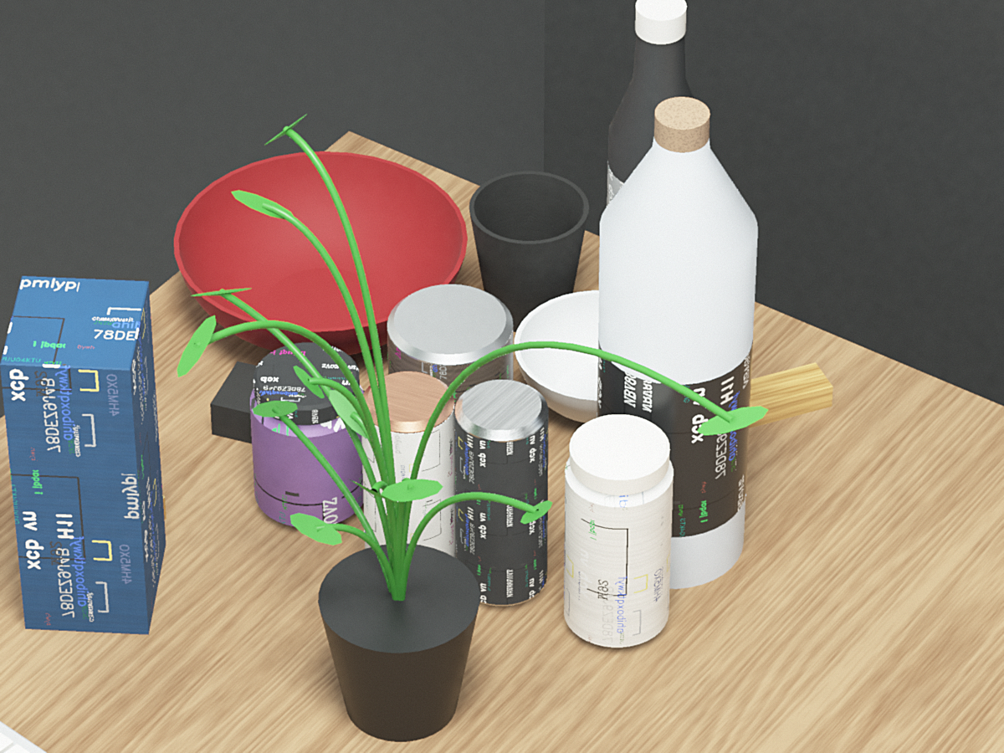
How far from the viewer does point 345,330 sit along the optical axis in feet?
8.764

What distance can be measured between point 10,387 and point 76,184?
61.18 inches

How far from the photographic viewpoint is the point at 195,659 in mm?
2528

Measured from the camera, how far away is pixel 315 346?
259.4 cm

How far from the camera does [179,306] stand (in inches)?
109.34

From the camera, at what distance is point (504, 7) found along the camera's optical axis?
4.184 m

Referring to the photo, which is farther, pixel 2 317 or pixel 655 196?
pixel 2 317

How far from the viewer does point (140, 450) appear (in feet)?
8.110

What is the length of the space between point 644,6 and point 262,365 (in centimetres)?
31.4

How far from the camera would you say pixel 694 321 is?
8.029 feet

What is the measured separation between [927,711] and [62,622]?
498 mm

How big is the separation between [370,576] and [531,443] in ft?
0.391

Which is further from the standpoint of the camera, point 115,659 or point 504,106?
point 504,106

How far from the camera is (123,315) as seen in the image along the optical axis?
245.2 centimetres

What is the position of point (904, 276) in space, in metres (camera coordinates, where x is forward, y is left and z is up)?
(3.046, -0.278, 0.069)

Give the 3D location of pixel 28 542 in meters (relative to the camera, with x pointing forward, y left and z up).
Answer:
(2.504, 0.269, -0.094)

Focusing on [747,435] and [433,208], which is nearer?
[747,435]

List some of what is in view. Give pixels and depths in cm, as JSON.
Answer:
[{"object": "bottle", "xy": [683, 327], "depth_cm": 244.9}, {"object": "cup", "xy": [528, 238], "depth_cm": 277.6}]
